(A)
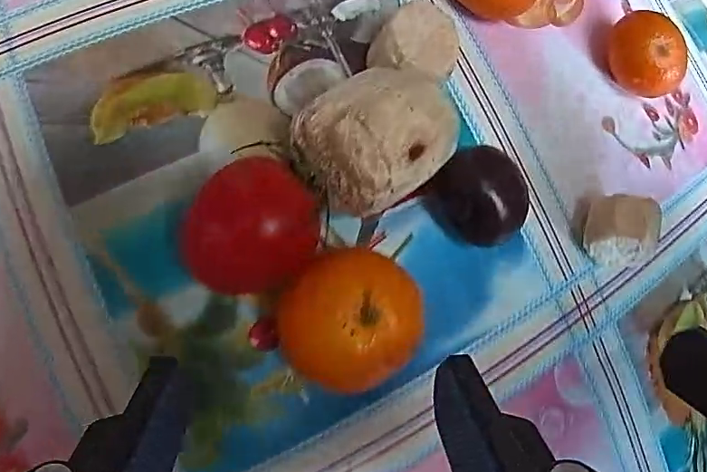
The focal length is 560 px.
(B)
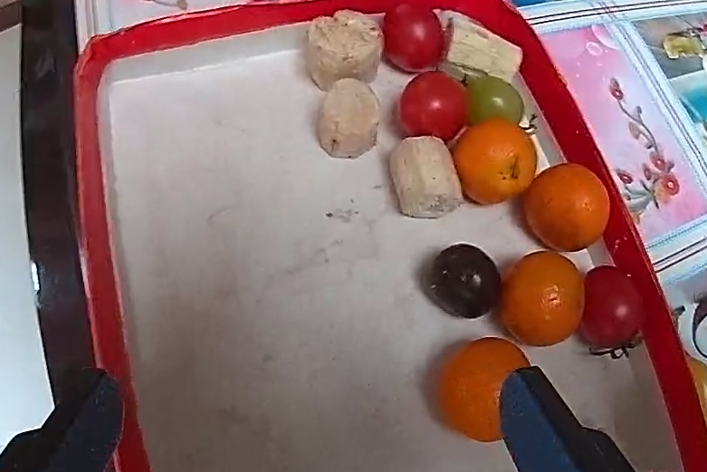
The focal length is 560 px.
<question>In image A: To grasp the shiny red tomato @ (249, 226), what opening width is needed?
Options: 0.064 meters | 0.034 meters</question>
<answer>0.034 meters</answer>
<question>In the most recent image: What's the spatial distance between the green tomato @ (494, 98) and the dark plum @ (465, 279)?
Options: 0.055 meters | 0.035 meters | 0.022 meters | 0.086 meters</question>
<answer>0.086 meters</answer>
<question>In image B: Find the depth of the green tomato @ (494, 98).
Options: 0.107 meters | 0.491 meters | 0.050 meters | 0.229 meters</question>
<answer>0.229 meters</answer>
